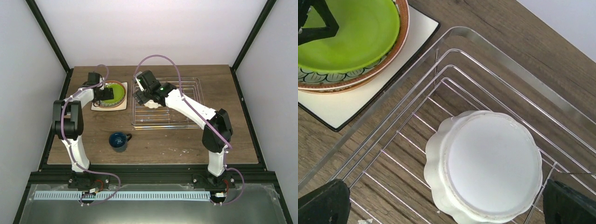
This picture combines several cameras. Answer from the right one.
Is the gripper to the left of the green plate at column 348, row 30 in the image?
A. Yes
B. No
B.
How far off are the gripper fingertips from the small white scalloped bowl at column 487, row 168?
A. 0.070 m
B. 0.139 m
B.
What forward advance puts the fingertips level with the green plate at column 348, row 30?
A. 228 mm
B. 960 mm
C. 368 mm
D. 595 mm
A.
